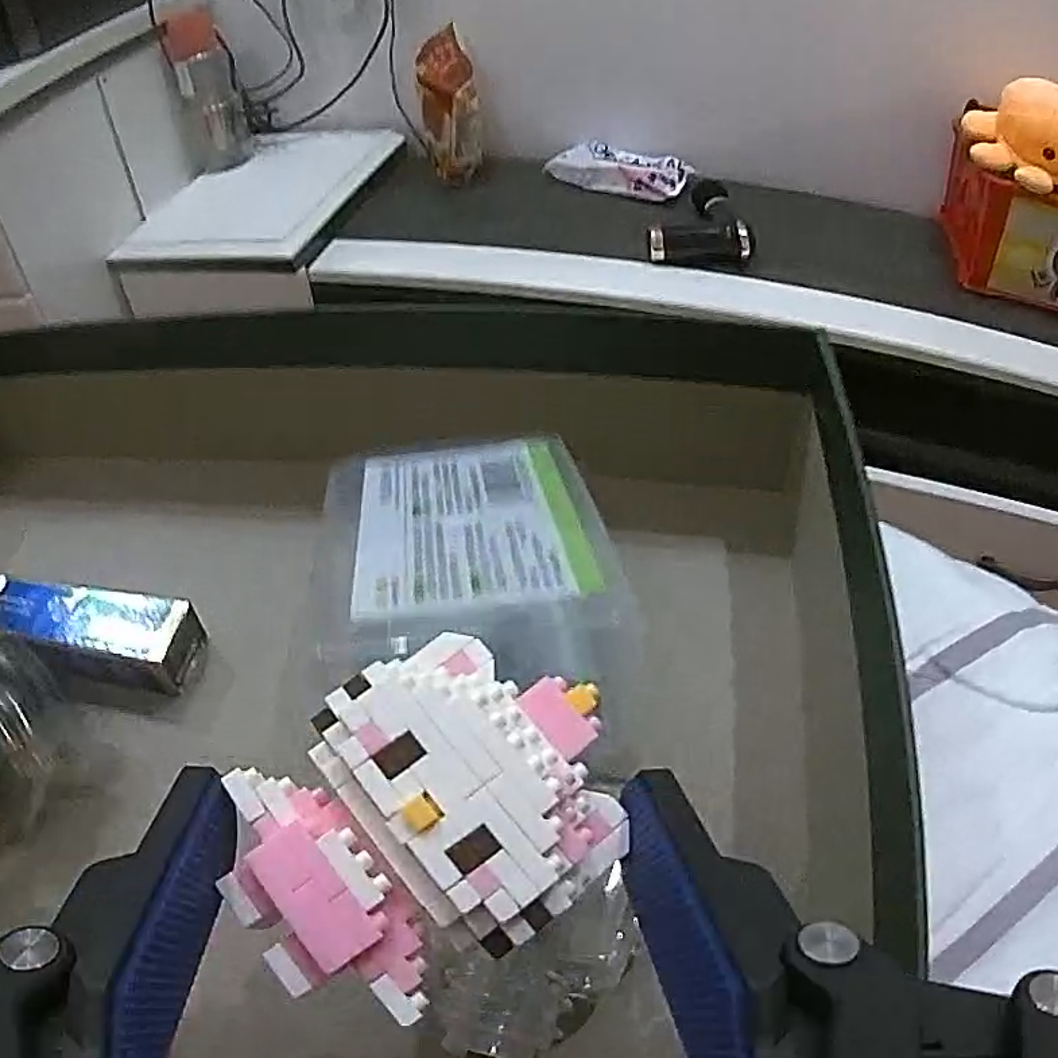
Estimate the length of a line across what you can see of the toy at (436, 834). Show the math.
True span ≈ 4.2 cm
Endpoints: (334, 688), (515, 946)
Span in the image = √((515 - 334)² + (946 - 688)²) = 315 px
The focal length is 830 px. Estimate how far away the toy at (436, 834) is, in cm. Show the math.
Depth = focal length · true span / span in the image = 830 · 4.2 / 315 = 11.1 cm
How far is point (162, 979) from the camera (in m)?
0.082
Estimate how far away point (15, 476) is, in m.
0.272
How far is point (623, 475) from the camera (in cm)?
22.7
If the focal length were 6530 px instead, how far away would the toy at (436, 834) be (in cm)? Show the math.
Depth = focal length · true span / span in the image = 6530 · 4.2 / 315 = 87.1 cm
